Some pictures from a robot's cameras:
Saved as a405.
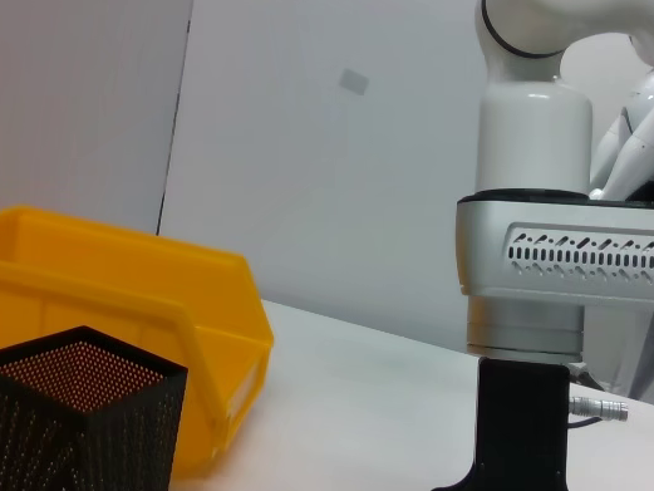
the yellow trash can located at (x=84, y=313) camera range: 449 millimetres.
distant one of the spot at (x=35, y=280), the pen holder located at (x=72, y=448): The spot at (x=35, y=280).
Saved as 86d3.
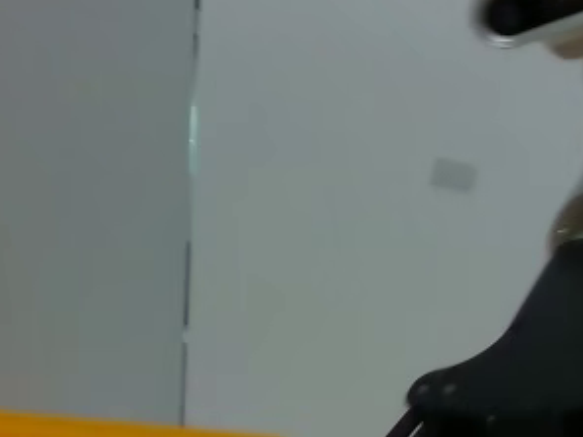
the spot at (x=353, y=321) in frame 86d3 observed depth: 858 millimetres.
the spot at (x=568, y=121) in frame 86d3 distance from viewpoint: 819 millimetres.
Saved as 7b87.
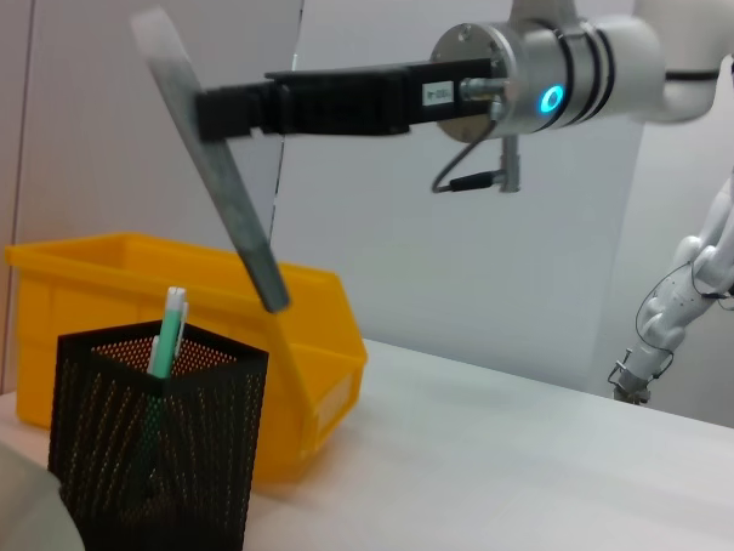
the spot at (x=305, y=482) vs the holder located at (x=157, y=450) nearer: The holder located at (x=157, y=450).
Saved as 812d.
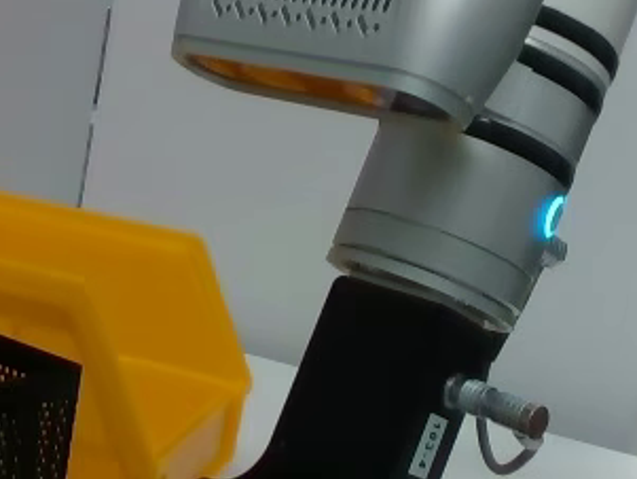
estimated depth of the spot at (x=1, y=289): 436 millimetres.
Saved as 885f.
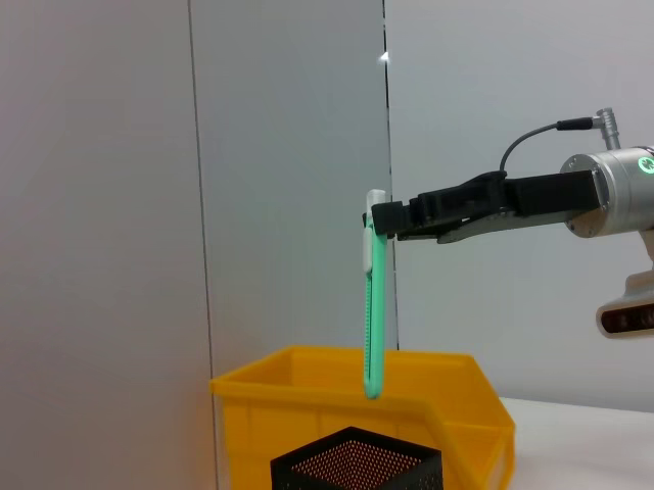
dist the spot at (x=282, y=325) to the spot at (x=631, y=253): 431 millimetres.
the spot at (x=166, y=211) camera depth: 516 millimetres.
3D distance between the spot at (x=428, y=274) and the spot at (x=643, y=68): 362 millimetres.
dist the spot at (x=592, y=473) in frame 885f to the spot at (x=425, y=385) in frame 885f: 168 millimetres.
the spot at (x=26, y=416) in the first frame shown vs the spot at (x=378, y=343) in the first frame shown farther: The spot at (x=378, y=343) in the first frame shown.
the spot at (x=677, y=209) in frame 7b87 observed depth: 2247 millimetres.
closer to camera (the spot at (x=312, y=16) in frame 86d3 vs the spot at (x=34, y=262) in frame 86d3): The spot at (x=34, y=262) in frame 86d3.
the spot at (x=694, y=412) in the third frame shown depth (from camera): 2152 millimetres.
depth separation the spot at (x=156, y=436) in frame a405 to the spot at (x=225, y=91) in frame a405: 489 millimetres.
